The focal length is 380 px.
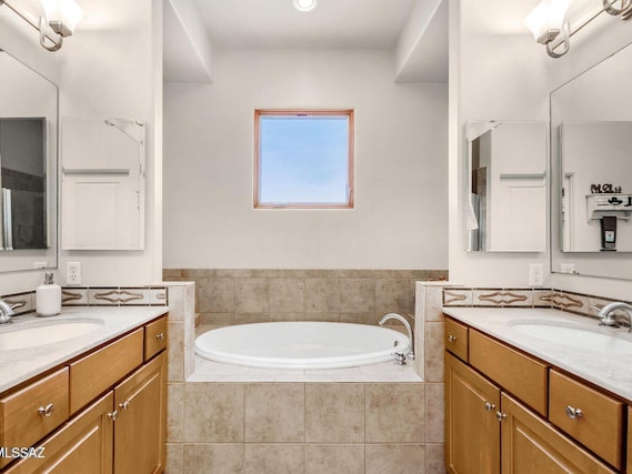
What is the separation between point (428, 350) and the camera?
1945 millimetres

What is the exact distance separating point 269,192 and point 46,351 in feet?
7.75

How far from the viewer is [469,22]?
198cm

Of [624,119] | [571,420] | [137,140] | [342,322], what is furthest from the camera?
[342,322]

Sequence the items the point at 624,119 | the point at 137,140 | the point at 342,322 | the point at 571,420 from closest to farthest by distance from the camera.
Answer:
the point at 571,420 < the point at 624,119 < the point at 137,140 < the point at 342,322

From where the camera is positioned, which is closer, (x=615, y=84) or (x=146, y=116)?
(x=615, y=84)

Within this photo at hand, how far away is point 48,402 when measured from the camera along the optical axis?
0.99 metres

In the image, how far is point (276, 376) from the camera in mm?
1912

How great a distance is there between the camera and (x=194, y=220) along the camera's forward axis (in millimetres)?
3172

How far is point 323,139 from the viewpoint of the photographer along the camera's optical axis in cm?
333

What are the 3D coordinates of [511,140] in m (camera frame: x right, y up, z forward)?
(1.02, 0.50, 1.99)

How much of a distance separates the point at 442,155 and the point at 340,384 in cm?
221

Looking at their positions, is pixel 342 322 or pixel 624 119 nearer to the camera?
pixel 624 119

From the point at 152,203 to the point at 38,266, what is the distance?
603 mm

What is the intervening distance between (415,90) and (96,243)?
2721 mm

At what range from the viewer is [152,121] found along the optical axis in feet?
6.40

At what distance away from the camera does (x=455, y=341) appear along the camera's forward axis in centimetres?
181

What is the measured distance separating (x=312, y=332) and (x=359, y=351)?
401mm

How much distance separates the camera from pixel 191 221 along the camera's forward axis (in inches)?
125

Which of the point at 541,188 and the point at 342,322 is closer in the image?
the point at 541,188

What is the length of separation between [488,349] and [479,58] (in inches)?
57.9

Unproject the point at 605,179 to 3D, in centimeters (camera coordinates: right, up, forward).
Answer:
(129, 26, 172)

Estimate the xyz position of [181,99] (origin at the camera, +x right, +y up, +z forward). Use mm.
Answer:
(-1156, 1182, 3185)
